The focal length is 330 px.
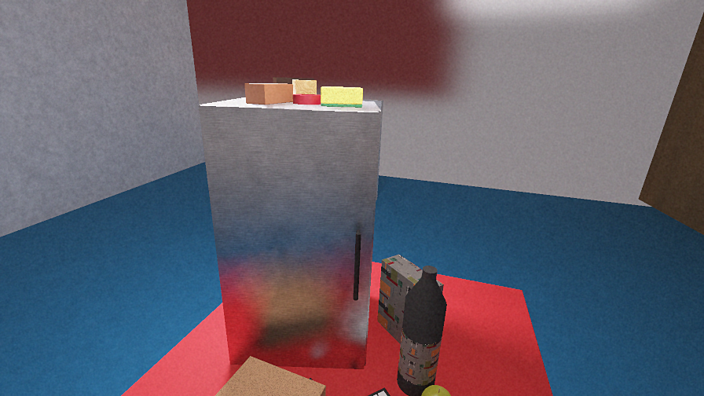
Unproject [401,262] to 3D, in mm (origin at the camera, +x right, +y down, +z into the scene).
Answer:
(137, 175, 899)

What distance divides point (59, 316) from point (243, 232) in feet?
7.247

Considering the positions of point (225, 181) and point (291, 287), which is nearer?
point (225, 181)

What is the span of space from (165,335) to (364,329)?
5.565 feet

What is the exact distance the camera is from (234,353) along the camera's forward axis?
801mm

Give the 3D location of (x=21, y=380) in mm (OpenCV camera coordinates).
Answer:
(-1633, 903, 1622)

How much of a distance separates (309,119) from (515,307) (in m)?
0.907

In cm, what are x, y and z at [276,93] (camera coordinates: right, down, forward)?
(-16.0, -22.2, 70.1)

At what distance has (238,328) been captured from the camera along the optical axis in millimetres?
774

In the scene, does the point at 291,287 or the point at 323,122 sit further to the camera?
the point at 291,287

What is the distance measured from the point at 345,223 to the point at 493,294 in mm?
723

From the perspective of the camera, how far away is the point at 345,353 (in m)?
0.796

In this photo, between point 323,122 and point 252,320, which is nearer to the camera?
point 323,122

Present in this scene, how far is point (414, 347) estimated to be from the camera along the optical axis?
2.306 ft

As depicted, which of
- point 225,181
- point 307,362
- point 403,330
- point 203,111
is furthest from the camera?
point 307,362

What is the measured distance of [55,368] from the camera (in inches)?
66.62

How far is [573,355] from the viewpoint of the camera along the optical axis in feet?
6.195

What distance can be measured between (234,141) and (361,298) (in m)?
0.430

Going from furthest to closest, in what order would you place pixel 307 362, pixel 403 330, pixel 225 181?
pixel 307 362, pixel 403 330, pixel 225 181

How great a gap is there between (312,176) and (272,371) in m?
0.425

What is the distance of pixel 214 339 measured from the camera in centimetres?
89.1

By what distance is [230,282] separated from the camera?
73.1 cm

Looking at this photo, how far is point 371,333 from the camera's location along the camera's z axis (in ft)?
3.056
